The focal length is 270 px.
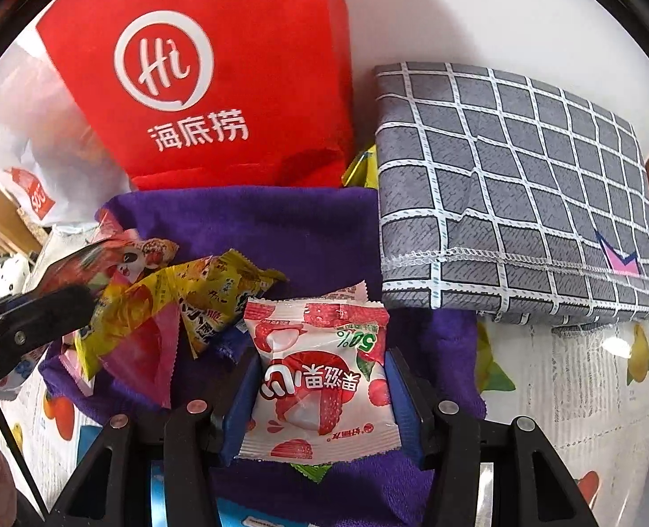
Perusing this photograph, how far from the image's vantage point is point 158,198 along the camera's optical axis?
0.228m

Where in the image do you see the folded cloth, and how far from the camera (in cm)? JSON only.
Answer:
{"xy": [513, 189], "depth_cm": 15.6}

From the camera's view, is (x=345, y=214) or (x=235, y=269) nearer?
(x=235, y=269)

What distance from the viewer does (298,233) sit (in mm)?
214

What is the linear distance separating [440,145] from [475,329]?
12.7cm

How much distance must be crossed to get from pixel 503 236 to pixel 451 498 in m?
0.149

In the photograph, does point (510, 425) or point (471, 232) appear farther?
point (471, 232)

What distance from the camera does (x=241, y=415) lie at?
77 mm

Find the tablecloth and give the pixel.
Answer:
(585,403)

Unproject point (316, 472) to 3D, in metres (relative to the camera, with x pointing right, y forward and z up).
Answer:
(-0.004, 0.124, -0.119)

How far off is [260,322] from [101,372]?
182mm

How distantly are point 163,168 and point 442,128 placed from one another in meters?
0.243

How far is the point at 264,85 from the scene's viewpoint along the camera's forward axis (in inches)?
5.59

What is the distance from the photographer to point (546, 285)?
12.8 centimetres

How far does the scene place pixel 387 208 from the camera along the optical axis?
163 mm

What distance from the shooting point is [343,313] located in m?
0.117

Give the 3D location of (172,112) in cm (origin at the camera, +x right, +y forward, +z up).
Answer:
(-11.2, 15.9, 11.5)

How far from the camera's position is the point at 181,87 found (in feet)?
0.457

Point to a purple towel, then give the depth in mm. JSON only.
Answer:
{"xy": [272, 229], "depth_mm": 219}

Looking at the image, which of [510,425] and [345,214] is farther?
[345,214]
